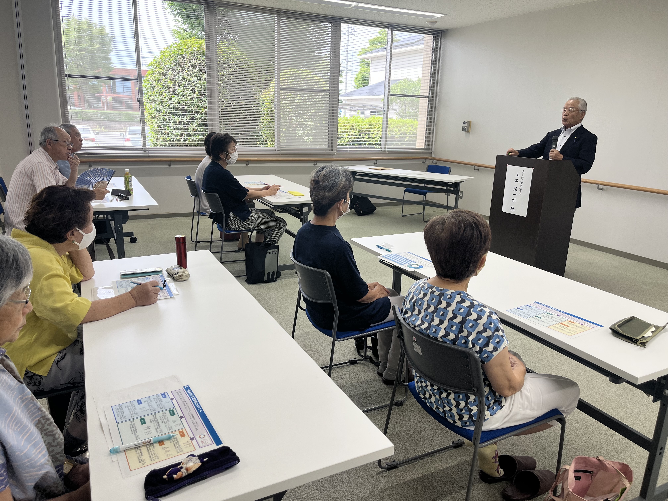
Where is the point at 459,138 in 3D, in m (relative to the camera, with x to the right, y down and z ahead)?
(2.16, -1.93, 7.92)

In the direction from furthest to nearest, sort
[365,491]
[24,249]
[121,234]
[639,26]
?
1. [639,26]
2. [121,234]
3. [365,491]
4. [24,249]

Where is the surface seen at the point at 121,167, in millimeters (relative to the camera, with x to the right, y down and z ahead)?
(-2950, -1156, 6375)

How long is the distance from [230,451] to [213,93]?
6532mm

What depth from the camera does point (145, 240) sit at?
550 centimetres

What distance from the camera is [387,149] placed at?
831cm

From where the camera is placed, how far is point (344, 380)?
2.71 m

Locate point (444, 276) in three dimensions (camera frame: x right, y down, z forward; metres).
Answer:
(0.39, 0.09, 1.62)

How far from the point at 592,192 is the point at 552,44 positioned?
2.05 metres

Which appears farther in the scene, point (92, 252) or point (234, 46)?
point (234, 46)

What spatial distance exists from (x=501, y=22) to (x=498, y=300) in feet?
20.6

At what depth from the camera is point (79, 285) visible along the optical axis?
96.3 inches

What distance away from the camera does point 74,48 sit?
235 inches

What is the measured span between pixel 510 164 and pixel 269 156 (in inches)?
162

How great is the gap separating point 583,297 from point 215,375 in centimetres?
167

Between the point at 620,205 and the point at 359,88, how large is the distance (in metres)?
4.35

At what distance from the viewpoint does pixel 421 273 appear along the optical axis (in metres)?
2.31

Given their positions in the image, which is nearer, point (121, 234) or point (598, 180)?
point (121, 234)

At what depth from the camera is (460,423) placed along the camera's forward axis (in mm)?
1641

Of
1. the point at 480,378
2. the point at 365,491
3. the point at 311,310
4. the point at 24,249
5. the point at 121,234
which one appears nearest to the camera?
the point at 24,249

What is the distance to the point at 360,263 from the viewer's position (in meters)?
4.98

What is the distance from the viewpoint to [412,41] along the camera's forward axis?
799 cm

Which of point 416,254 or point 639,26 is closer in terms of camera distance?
point 416,254
